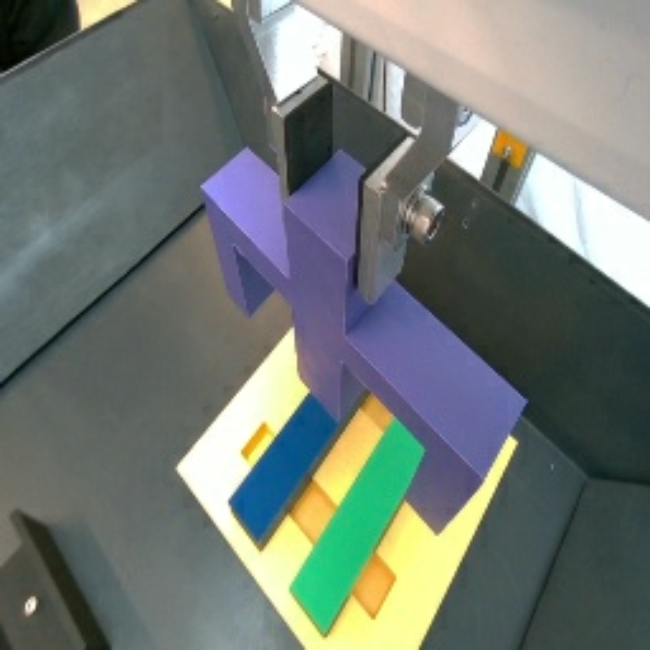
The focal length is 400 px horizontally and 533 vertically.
The point at (194, 481): more than 0.59 m from the lens or not? -> No.
What's the distance from my viewpoint to the point at (171, 72)? [m] A rough figure will do. Leave out the unit. -> 0.54
distance from camera to the point at (95, 338)? [m] A rough figure will do. Leave out the unit. -> 0.48
Please compute the straight-line distance between the point at (95, 338) and the point at (41, 229). [m] A rough figure will do. Leave out the unit. -> 0.11
How long would a straight line from the point at (290, 587) to the point at (171, 72) be? [m] A rough figure will do. Leave out the unit. -> 0.51
